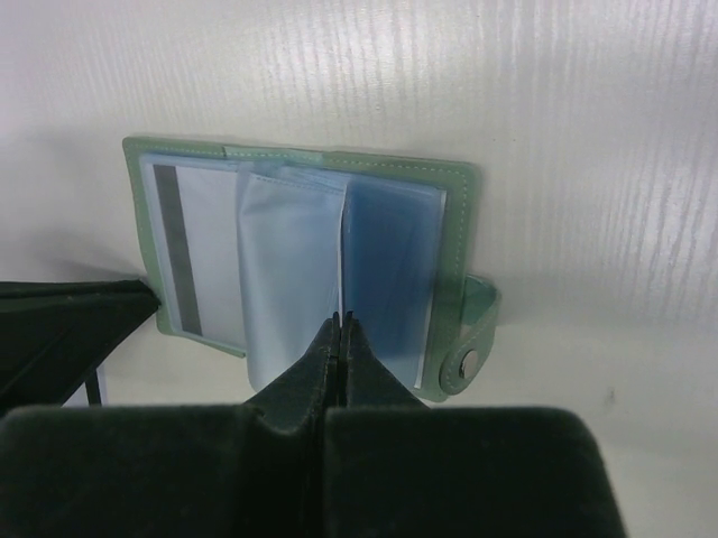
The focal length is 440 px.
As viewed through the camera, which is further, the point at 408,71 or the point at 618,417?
the point at 618,417

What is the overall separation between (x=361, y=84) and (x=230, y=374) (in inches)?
6.39

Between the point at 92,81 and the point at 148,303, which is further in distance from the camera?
the point at 148,303

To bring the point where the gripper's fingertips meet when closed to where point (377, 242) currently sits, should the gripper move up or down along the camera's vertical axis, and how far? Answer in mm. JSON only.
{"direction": "up", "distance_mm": 30}

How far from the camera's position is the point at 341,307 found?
16.8 centimetres

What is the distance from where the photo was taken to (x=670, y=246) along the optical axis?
141 millimetres

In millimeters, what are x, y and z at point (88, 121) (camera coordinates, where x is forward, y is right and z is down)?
(204, -128, -70)

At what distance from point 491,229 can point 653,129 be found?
57 millimetres

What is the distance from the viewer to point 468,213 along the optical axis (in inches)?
6.24

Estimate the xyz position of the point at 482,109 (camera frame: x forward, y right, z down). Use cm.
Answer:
(14.5, 4.0, -5.4)

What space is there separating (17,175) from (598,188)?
0.280 meters

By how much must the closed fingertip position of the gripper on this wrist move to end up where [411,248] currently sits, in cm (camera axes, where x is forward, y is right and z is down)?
(1.4, 2.4, -2.8)

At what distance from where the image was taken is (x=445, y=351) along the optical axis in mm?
174

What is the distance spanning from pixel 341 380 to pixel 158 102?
157mm

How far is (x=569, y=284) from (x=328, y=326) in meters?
0.088

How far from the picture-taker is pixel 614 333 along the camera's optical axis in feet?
0.519

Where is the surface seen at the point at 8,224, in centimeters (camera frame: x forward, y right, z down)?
(25.3, -20.6, -2.7)

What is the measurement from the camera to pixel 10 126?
0.223 metres

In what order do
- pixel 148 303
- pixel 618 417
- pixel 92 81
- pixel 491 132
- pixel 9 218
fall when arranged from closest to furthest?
pixel 491 132 < pixel 618 417 < pixel 92 81 < pixel 148 303 < pixel 9 218

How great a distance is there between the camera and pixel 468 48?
0.459 feet

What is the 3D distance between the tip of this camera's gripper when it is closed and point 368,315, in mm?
25

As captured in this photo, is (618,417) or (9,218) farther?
(9,218)

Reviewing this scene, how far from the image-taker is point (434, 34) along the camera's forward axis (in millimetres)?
142

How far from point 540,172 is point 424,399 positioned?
0.101m

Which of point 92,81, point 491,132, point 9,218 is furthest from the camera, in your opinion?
point 9,218

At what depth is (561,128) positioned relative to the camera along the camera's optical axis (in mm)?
140

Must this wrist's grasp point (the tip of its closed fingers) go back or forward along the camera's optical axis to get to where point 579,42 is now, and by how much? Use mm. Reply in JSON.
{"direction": "back", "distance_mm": 20}
